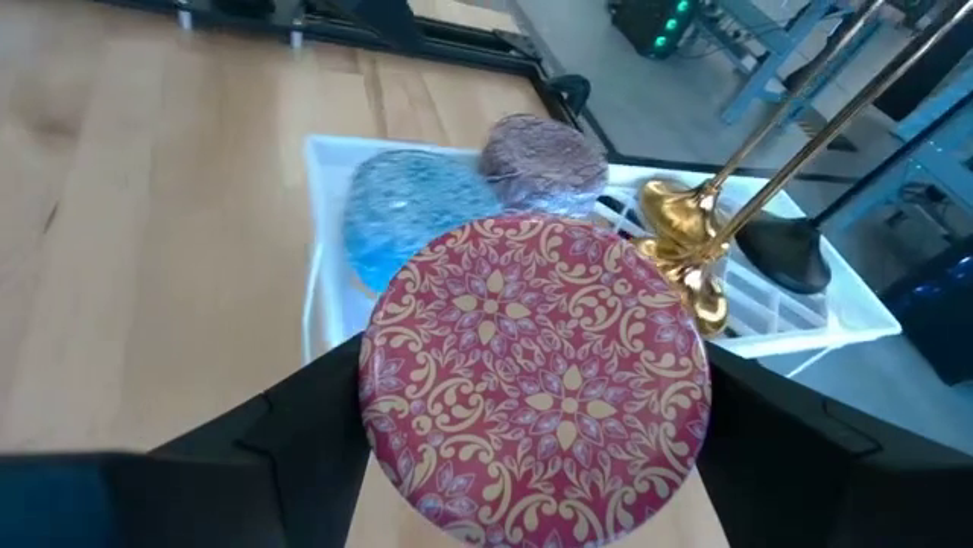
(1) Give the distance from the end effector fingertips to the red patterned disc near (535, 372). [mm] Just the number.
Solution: 25
